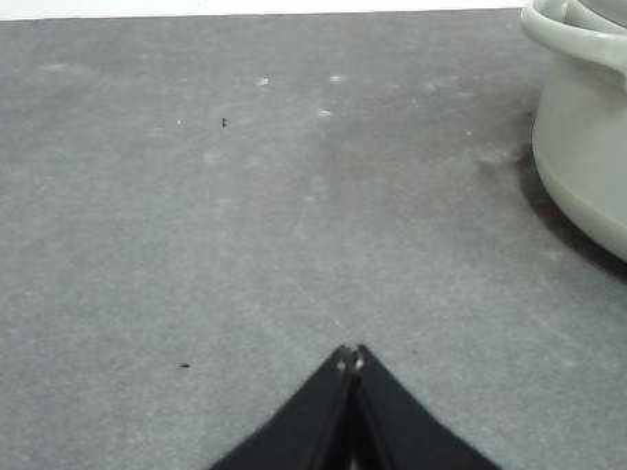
depth from camera for the point at (457, 300)
1. 0.14 m
2. 0.30 m
Answer: 2
Determine whether the point at (447, 382) or the point at (275, 238) is closer to the camera.
1. the point at (275, 238)
2. the point at (447, 382)
Answer: 2
What's the camera depth reading for the point at (84, 48)?
1. 0.99 m
2. 2.53 m
3. 0.62 m
4. 1.58 m
Answer: 3
What's the z-distance of the point at (105, 415) from the camera?
1. 0.54 m
2. 0.25 m
3. 0.12 m
4. 0.06 m
Answer: 2
For the point at (135, 311) and the point at (224, 0), whose distance to the camera is larger?
1. the point at (135, 311)
2. the point at (224, 0)
Answer: 2
how far the point at (224, 0) from the point at (84, 48)
1. 0.17 m
2. 0.36 m
3. 0.04 m
4. 0.08 m
Answer: 1
Distance between the point at (135, 311) and the point at (457, 300) please
1. 0.28 m
2. 0.16 m
3. 0.08 m
4. 0.05 m
Answer: 2
